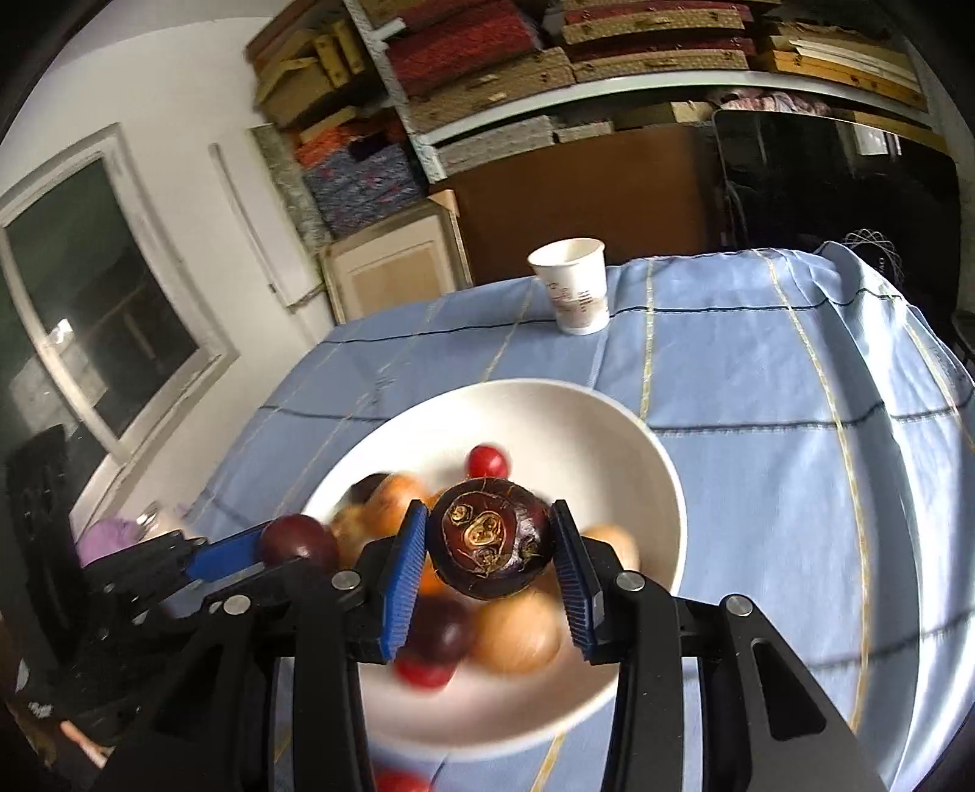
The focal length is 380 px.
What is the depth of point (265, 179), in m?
1.104
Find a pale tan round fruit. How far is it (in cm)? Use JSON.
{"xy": [516, 630], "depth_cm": 14.7}
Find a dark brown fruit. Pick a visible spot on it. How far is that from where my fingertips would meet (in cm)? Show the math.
Where the fingertips would meet: at (493, 519), depth ≈ 12.9 cm
Dark brown fruit: at (489, 532), depth ≈ 10.6 cm
Forward = object depth - fingertip depth = 10.6 - 12.9 = -2.3 cm
Right of the fingertips ≈ -0.1 cm
Down from the fingertips ≈ -0.3 cm
Straight-line distance = √(forward² + right² + down²) = √((-2.3)² + (-0.1)² + (-0.3)²) = 2.3 cm
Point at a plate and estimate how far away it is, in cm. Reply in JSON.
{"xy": [577, 446], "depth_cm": 24.8}
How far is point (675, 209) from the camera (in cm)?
88.2
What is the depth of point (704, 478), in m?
0.205
